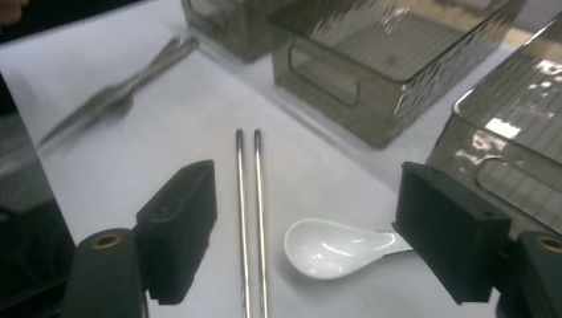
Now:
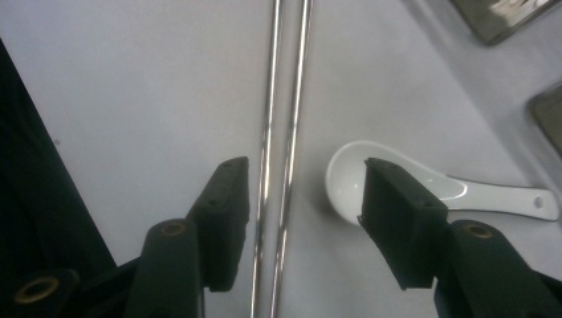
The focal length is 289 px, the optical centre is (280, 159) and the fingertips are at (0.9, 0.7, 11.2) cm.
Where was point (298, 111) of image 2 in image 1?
[262, 213]
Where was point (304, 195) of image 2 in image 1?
[276, 270]
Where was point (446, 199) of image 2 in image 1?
[378, 248]
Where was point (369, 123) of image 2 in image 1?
[313, 211]
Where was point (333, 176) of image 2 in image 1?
[290, 246]
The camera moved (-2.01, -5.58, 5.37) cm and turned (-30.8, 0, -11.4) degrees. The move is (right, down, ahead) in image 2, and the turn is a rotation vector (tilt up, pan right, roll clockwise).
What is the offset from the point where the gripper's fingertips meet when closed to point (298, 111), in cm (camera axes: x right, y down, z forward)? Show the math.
Match in image 1: (262, 213)
Lens distortion: small
With the camera's turn undone = (262, 213) rotated by (30.8, 0, 11.4) degrees = (267, 49)
Shift in y = 49 - 111 = -62 px
Pixels from centre = 49 - 159 = -110 px
Depth = (focal length * move down - pixels from centre * move ahead) / shift = (289 * (-5.58) - (-110) * 5.37) / (-62) = (-1612.62 - (-590.7)) / (-62) = -1021.92 / (-62) = 16.5 cm
Right of the camera = (x - centre x) * depth / focal length = (298 - 280) * 16.5 / 289 = 1.0 cm
Down from the camera = (y - centre y) * depth / focal length = (111 - 159) * 16.5 / 289 = -2.7 cm
Offset = (right, down, depth) - fingertips = (1.0, -2.7, 16.5) - (0.9, 0.7, 11.2) = (0.1, -3.4, 5.3) cm
Would the fingertips close on that exact spot? no
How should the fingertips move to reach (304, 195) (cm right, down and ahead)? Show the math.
Match in image 1: (276, 270)
Lens distortion: small
With the camera's turn undone = (276, 270) rotated by (30.8, 0, 11.4) degrees = (271, 107)
Shift in y = 107 - 195 = -88 px
Pixels from centre = 107 - 159 = -52 px
Depth = (focal length * move down - pixels from centre * move ahead) / shift = (289 * (-5.58) - (-52) * 5.37) / (-88) = (-1612.62 - (-279.24)) / (-88) = -1333.38 / (-88) = 15.2 cm
Right of the camera = (x - centre x) * depth / focal length = (304 - 280) * 15.2 / 289 = 1.3 cm
Down from the camera = (y - centre y) * depth / focal length = (195 - 159) * 15.2 / 289 = 1.9 cm
Offset = (right, down, depth) - fingertips = (1.3, 1.9, 15.2) - (0.9, 0.7, 11.2) = (0.4, 1.2, 4.0) cm
Would the fingertips close on that exact spot? no
